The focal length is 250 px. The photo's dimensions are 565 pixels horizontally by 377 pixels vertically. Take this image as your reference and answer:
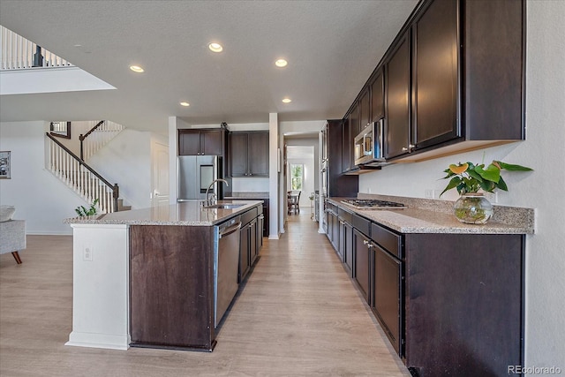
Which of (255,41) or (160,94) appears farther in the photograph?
(160,94)

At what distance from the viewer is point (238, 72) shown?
318 cm

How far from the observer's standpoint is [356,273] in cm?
243

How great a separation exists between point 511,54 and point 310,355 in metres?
2.13

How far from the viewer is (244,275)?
8.56ft

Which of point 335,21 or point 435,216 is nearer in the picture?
point 435,216

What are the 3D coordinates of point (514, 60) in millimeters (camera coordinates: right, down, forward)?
(1269, -701, 1346)

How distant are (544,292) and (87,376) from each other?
2.52m

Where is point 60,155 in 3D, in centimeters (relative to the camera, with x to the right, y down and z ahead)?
(-529, -78, 586)

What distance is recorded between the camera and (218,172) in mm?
5242

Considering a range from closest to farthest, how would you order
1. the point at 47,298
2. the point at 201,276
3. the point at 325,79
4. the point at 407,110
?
the point at 201,276 → the point at 407,110 → the point at 47,298 → the point at 325,79

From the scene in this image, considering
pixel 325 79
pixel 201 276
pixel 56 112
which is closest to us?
pixel 201 276

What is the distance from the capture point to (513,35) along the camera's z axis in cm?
134

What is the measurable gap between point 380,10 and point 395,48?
13.5 inches

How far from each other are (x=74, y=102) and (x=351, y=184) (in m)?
5.32

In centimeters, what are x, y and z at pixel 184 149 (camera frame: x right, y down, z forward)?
(-212, -84, 529)

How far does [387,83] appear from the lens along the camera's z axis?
2418mm

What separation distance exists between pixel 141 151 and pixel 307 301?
20.7ft

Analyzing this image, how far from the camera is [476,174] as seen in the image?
135 centimetres

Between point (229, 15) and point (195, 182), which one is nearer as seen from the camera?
point (229, 15)

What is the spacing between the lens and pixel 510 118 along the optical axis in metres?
1.35

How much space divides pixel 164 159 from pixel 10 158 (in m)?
3.25

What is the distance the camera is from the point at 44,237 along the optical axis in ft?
17.6
